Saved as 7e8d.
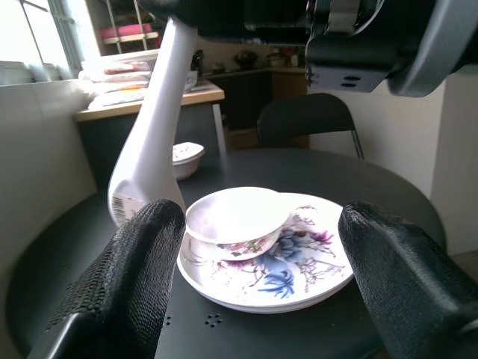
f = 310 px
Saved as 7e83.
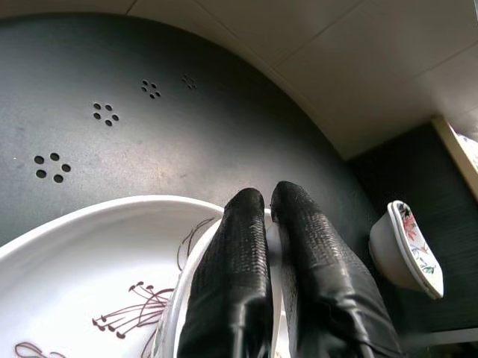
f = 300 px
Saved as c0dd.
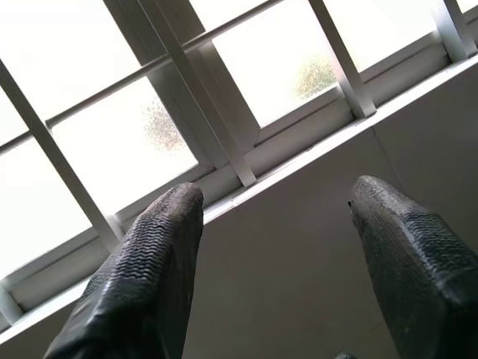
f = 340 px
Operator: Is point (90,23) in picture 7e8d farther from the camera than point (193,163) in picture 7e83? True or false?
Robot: True.
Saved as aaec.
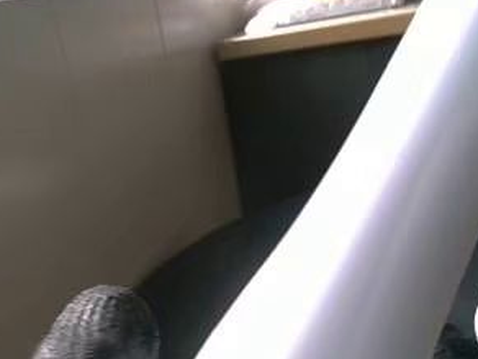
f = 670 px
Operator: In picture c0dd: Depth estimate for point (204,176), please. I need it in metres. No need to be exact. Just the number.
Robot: 0.48
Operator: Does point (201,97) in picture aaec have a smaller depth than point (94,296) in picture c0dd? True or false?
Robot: False.
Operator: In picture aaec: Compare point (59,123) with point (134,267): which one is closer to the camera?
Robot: point (59,123)
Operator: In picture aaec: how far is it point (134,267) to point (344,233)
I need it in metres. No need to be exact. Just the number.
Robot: 0.55
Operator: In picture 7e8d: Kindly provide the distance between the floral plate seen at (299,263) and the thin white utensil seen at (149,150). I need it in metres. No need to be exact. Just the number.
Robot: 0.27
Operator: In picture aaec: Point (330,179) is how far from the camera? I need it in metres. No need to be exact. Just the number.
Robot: 0.08
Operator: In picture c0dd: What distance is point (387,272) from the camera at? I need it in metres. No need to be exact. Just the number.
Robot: 0.08
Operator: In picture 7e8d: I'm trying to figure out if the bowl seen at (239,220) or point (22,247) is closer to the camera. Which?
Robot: bowl seen at (239,220)
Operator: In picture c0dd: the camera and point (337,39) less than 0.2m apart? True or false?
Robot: False.
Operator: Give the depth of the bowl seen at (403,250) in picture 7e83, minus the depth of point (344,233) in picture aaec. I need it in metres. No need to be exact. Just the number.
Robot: 0.32
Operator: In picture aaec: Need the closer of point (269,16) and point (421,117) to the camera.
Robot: point (421,117)
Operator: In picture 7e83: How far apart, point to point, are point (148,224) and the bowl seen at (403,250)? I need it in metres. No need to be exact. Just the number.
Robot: 0.36
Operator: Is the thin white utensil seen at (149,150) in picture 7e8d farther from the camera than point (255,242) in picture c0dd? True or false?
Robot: False.
